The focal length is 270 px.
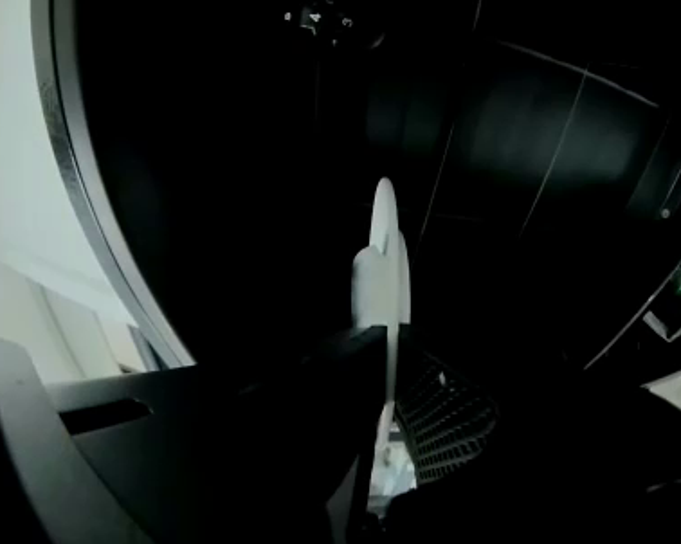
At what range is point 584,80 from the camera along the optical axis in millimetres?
203

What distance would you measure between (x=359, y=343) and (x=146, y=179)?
0.377 feet

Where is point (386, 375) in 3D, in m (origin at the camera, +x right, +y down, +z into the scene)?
(0.018, 0.044, 0.116)

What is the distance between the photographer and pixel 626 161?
0.26 meters

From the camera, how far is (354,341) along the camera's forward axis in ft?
0.35

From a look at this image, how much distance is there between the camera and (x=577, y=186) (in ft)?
0.97

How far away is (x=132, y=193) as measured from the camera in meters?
0.10

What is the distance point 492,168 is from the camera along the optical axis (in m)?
0.30

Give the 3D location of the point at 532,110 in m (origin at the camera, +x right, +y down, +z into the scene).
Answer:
(0.239, -0.190, 0.245)

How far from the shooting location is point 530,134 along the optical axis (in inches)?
10.38

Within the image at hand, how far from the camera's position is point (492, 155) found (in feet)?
0.95

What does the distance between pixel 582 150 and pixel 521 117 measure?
0.12 metres

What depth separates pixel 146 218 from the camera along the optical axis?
0.12 meters

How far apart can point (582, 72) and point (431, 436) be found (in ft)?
1.36

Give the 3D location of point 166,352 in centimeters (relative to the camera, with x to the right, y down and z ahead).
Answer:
(-12.2, 6.1, 18.7)
